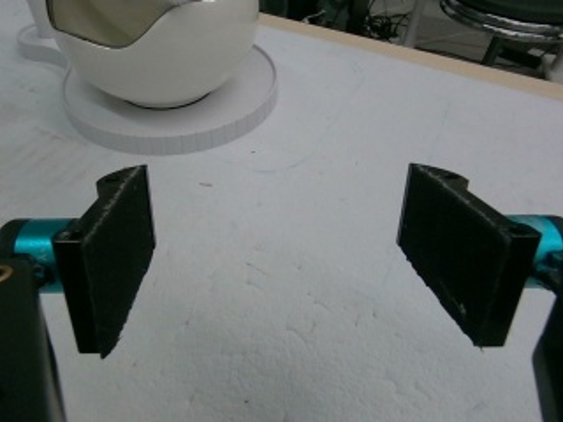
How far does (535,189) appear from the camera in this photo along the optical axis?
25.2 centimetres

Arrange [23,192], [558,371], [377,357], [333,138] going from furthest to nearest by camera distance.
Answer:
[333,138], [23,192], [377,357], [558,371]

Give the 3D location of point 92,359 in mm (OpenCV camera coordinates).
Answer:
(-81, 64, 156)

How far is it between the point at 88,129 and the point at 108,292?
0.21 m

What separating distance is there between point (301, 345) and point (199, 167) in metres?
0.13

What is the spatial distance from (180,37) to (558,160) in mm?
256

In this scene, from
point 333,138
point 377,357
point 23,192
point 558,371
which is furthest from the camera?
point 333,138

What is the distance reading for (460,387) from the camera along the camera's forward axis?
16.4cm

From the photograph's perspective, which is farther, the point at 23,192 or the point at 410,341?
the point at 23,192

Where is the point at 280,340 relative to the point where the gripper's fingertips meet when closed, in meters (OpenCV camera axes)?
(0.001, 0.051, 0.058)

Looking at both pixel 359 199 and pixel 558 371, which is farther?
pixel 359 199

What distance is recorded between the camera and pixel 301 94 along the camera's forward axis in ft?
1.02

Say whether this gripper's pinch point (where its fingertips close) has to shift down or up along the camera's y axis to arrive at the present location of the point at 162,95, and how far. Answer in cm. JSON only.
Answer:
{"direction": "up", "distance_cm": 8.0}

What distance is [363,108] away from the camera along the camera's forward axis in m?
0.30

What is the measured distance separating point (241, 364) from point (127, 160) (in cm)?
15.2

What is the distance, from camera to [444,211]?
3.73 inches

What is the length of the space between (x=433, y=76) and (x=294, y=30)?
0.472 ft

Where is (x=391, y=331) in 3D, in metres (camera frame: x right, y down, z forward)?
(0.049, 0.055, 0.178)

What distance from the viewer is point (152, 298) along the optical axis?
0.585 feet

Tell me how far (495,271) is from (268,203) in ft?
0.51

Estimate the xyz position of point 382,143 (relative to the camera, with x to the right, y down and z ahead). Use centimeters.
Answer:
(6.9, -4.7, 27.2)

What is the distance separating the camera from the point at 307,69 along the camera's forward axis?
0.34 m

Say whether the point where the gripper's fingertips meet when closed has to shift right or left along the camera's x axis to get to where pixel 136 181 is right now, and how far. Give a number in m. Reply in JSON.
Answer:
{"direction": "left", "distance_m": 0.039}

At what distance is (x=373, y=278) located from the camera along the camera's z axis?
19.6 centimetres

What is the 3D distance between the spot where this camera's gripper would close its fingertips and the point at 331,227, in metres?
0.11

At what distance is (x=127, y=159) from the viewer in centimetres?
24.3
